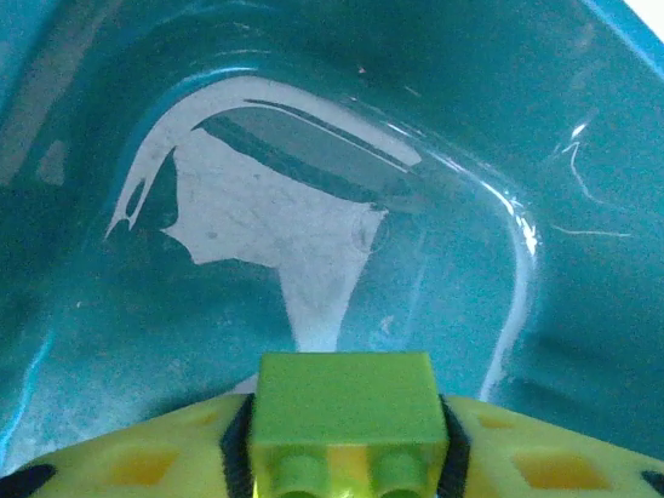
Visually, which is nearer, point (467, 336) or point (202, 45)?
point (202, 45)

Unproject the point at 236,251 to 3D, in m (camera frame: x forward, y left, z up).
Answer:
(0.117, 0.023, -0.001)

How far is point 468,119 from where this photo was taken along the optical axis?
0.12 metres

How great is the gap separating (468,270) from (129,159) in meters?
0.10

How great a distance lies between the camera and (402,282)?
0.457 ft

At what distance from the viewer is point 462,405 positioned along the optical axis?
0.08 metres

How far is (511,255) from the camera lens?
0.506ft

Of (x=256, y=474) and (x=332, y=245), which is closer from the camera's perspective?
(x=256, y=474)

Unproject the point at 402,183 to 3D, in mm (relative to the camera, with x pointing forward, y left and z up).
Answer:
(135, -20, 19)

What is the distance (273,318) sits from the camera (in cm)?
12.3

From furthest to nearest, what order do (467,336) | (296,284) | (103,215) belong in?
(467,336) > (296,284) > (103,215)

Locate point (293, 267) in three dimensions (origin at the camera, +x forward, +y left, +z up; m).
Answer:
(0.124, 0.010, -0.005)

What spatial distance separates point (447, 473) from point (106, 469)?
0.06 metres

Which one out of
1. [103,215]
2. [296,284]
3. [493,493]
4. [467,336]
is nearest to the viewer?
[493,493]

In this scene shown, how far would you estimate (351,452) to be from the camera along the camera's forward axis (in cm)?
7.5

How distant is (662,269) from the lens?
0.412 ft

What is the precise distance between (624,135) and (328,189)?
0.07 metres

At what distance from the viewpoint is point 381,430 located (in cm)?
7.6

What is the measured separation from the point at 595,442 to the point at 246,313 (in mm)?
80

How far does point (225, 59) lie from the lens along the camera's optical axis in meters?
0.11

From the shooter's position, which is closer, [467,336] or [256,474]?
[256,474]

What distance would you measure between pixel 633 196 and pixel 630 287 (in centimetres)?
2.8
